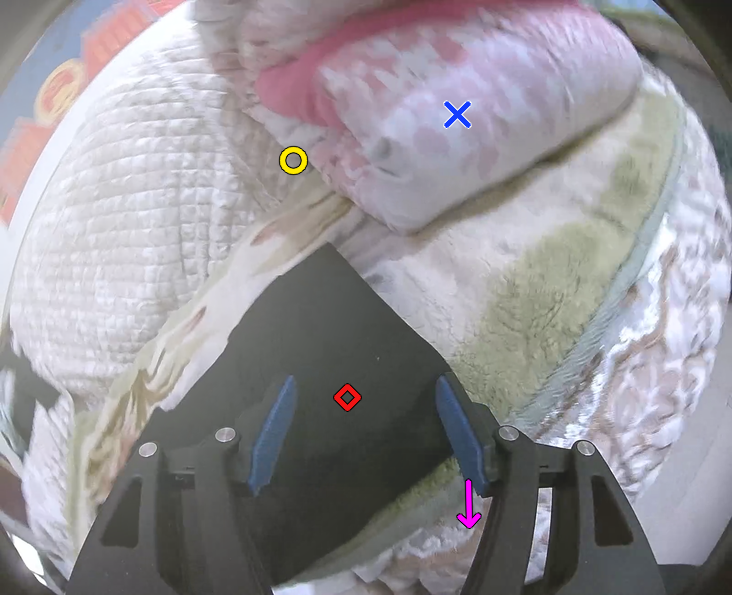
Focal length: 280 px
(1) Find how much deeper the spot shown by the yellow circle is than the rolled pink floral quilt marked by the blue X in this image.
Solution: 32.7cm
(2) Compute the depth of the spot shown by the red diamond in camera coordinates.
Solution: 13.2cm
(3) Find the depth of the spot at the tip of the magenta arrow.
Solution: 9.5cm
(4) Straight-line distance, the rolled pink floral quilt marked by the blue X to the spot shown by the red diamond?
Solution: 15.9cm
